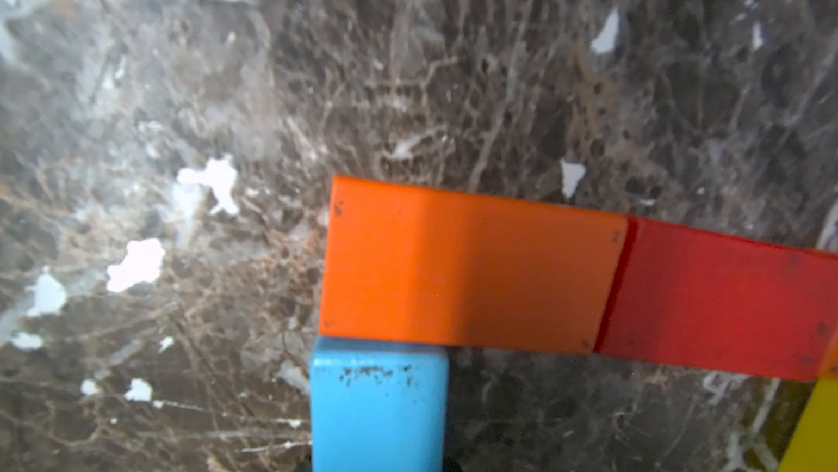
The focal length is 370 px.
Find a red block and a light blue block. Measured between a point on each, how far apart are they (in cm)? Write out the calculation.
Red block: pixel (717, 303), depth ≈ 8.2 cm
Light blue block: pixel (376, 385), depth ≈ 7.6 cm
Difference across the image ≈ 7.8 cm
Depth difference = 8.2 − 7.6 = 0.6 cm
Straight-line distance = √(difference across the image² + depth difference²) = √(7.8² + 0.6²) = 7.8 cm
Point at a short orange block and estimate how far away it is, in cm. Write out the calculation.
Pixel: (445, 269)
Edges: (326, 255), (611, 283)
Apparent span = √((611 − 326)² + (283 − 255)²) = 286 px
Real span ≈ 6.0 cm
Distance = focal length × real span / apparent span = 370 × 6.0 / 286 = 7.8 cm
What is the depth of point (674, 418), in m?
0.11
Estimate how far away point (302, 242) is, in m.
0.08
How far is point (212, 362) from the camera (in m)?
0.09
